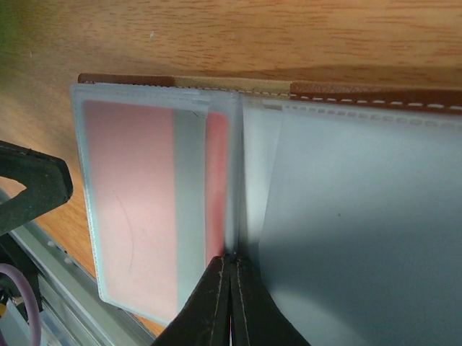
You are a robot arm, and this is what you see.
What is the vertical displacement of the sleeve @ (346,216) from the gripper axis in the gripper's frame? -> up 33 millimetres
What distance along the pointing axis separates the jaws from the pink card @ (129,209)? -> 18 millimetres
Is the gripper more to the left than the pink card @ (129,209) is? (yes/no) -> no
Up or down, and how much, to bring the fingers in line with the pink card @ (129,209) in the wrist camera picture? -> up 13 millimetres
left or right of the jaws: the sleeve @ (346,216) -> right
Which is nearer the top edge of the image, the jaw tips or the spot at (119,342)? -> the jaw tips
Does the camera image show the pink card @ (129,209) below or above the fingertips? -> above
